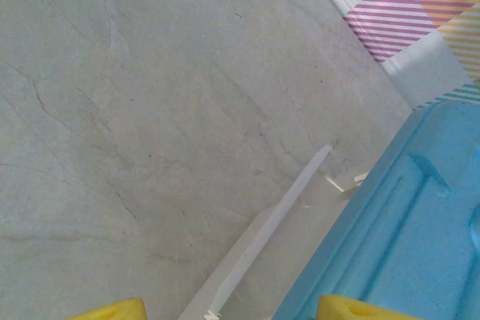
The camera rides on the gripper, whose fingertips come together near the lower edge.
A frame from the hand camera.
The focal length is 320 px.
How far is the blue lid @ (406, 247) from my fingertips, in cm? 7.4cm
